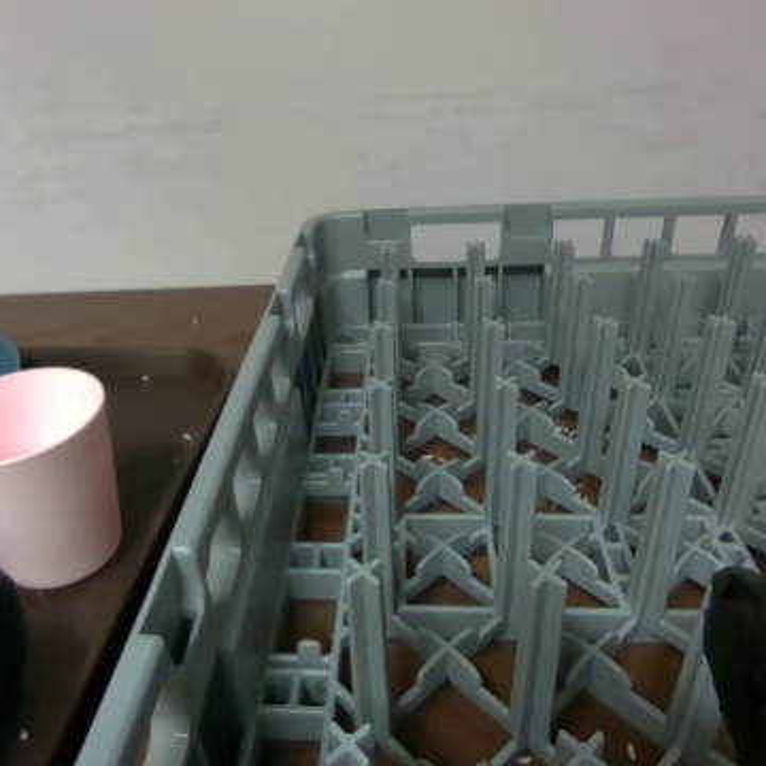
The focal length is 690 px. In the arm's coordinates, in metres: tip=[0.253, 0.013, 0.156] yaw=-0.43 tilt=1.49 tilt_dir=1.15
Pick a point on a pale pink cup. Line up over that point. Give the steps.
Pale pink cup: at (20, 435)
Going straight down, the gripper lands: below the picture
Offset right in the picture ≈ -0.171 m
Offset up in the picture ≈ 0.210 m
Picture right, in the arm's axes = (cos(yaw), sin(yaw)) = (cos(-0.43), sin(-0.43)) = (0.909, -0.417)
Picture up, in the arm's axes = (-sin(yaw), cos(yaw)) = (0.417, 0.909)
Move = offset right × picture right + offset up × picture up = -0.171 × (0.909, -0.417) + 0.210 × (0.417, 0.909) = (-0.068, 0.262) m
New position = tip + move = (0.253, 0.013) + (-0.068, 0.262) = (0.185, 0.275) m
Distance to move = √((-0.068)² + 0.262²) = 0.271 m
Lined up to begin with (within 0.02 m)? 0.271 ≥ 0.02, so no
